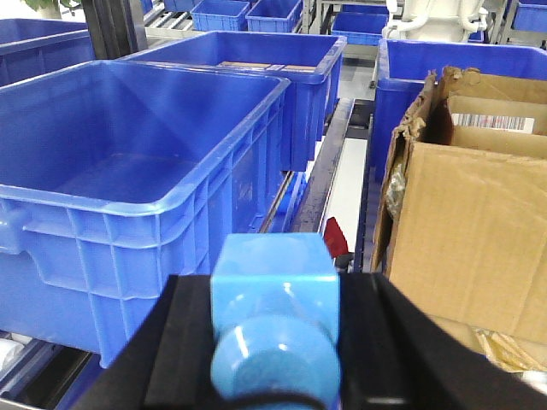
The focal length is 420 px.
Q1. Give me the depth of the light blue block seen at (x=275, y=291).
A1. Around 8.9 centimeters.

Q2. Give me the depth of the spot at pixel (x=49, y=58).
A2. Around 89.1 centimeters.

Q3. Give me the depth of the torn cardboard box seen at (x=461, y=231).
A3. Around 33.0 centimeters.

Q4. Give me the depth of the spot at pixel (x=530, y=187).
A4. Around 29.9 centimeters.

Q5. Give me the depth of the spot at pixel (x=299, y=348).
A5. Around 7.4 centimeters.

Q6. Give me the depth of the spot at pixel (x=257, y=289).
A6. Around 8.9 centimeters.

